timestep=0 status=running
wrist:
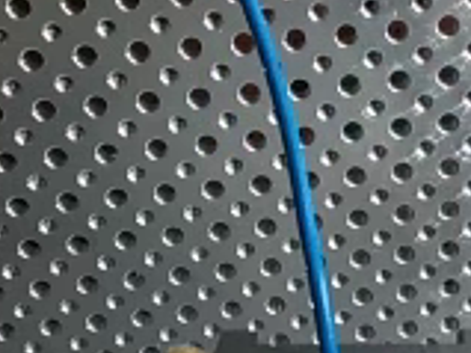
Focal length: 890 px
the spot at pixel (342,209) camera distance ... 38 centimeters.
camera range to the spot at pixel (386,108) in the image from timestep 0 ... 37 centimeters.
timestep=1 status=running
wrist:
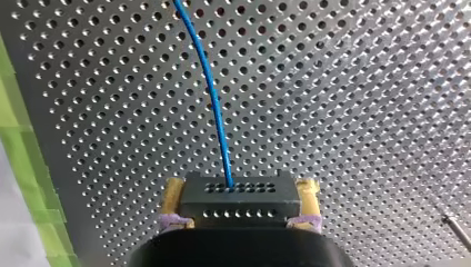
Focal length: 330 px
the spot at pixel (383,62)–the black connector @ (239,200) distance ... 32 centimeters.
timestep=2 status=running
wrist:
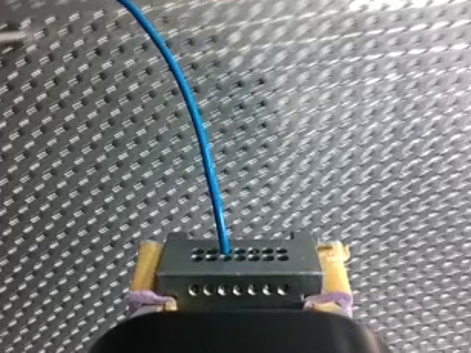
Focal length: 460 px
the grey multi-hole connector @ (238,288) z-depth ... 11 centimeters.
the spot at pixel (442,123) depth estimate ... 43 centimeters.
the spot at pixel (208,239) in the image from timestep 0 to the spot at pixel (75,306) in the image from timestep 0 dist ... 7 centimeters.
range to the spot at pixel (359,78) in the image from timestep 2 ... 41 centimeters.
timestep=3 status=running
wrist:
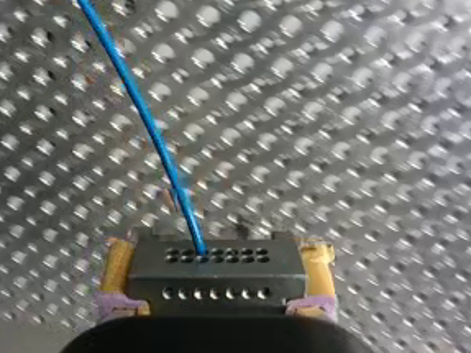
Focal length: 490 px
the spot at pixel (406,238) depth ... 30 centimeters.
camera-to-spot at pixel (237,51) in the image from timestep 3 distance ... 25 centimeters.
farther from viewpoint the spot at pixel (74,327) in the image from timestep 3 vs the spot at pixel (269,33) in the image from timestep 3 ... The spot at pixel (74,327) in the image from timestep 3.
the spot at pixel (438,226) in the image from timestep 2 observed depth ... 46 centimeters.
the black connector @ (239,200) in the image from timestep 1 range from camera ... 11 centimeters.
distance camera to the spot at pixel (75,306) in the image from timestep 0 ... 41 centimeters.
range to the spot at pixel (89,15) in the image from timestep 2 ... 38 centimeters.
